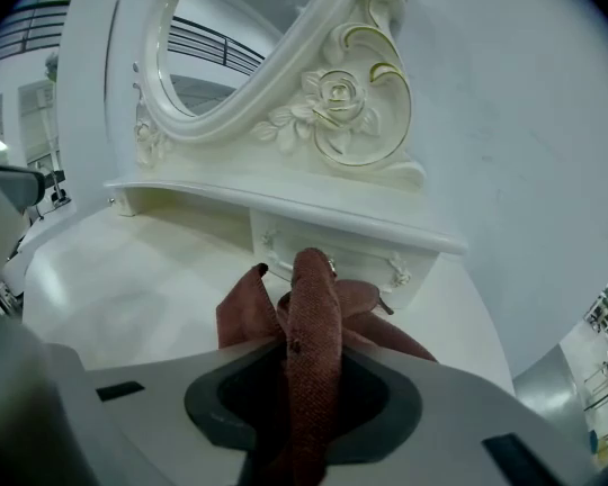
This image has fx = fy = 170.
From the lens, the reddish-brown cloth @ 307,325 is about 3 inches away.
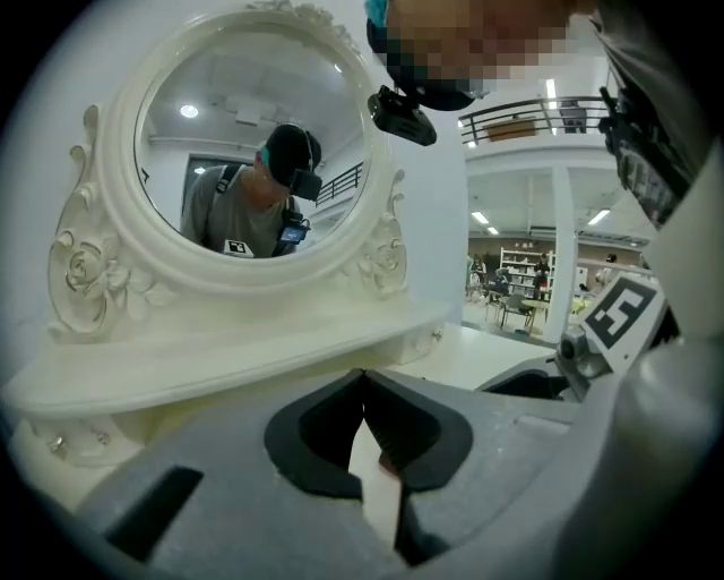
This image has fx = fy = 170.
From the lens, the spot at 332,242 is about 11 inches away.
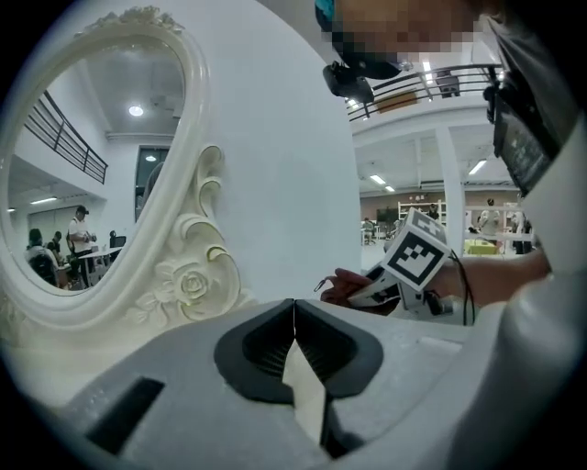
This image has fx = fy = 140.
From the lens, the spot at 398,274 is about 5 inches away.
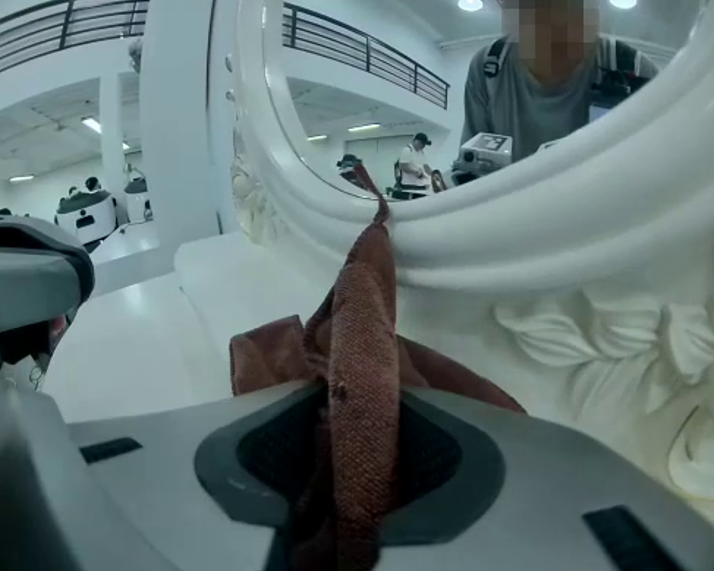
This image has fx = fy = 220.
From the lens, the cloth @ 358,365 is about 3 inches away.
